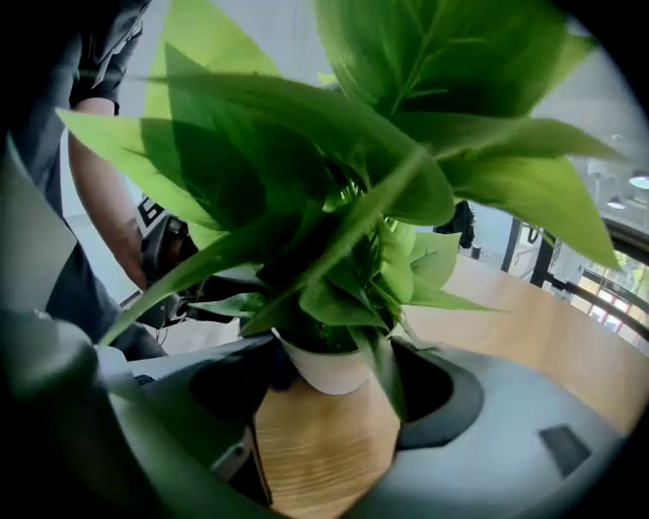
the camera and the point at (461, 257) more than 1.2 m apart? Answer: No.
